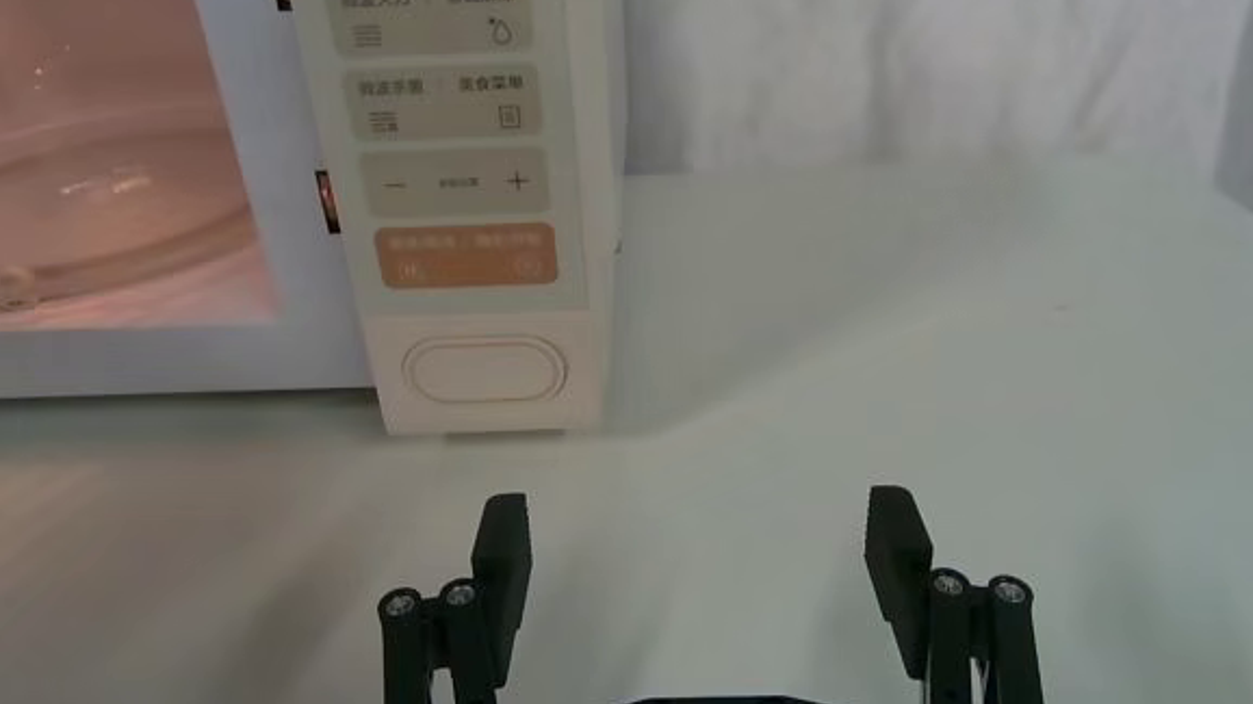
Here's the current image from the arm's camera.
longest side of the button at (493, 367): 6 cm
